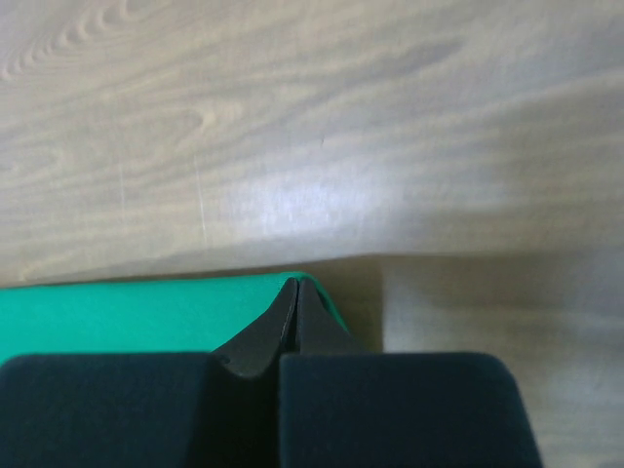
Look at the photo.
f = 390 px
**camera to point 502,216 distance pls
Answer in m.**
0.146 m

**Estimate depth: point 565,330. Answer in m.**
0.141 m

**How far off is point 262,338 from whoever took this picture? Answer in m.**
0.089 m

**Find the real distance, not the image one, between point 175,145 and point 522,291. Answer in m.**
0.193 m

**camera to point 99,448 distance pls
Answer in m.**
0.030 m

